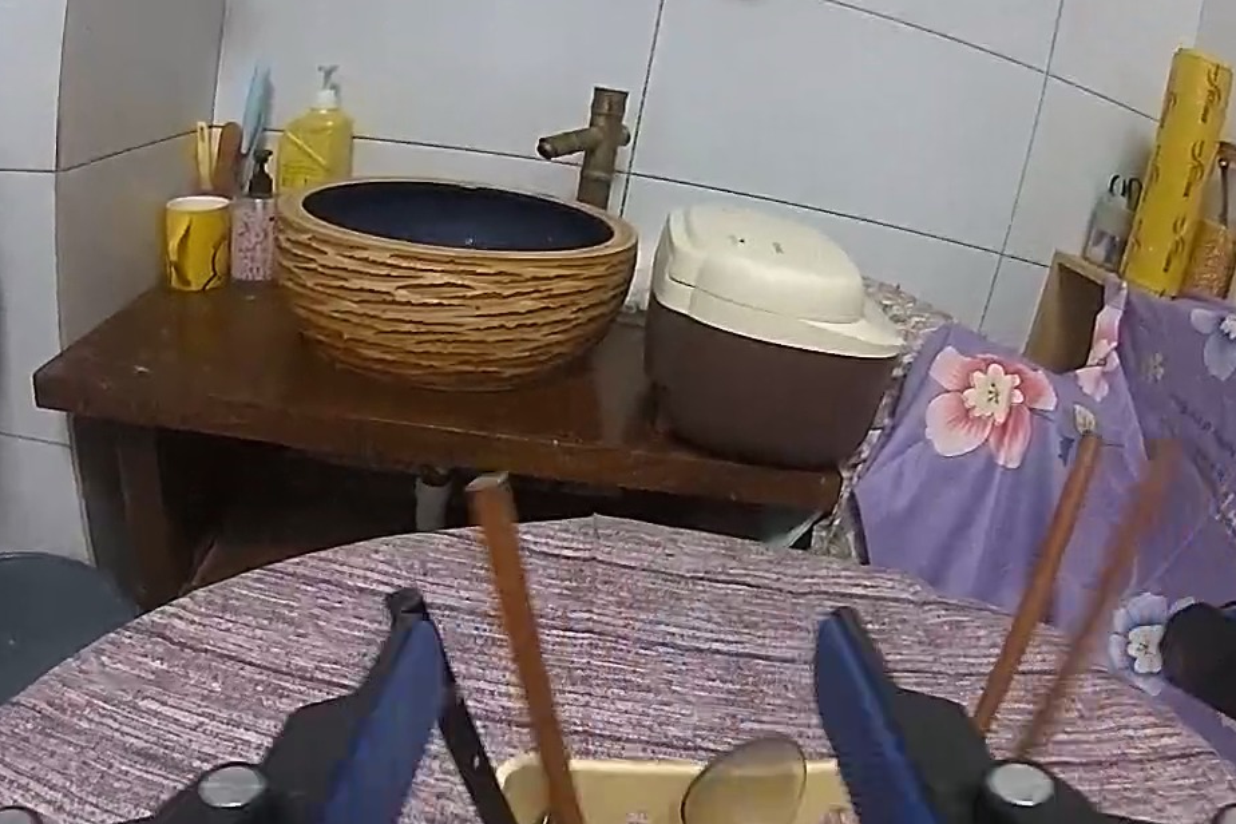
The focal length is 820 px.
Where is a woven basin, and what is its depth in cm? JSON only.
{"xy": [455, 281], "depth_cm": 68.7}
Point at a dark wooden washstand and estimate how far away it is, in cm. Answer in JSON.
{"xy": [357, 400], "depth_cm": 72.2}
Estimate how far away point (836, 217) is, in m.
1.14
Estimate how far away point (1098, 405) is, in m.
0.82
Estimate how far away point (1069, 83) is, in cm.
107.0
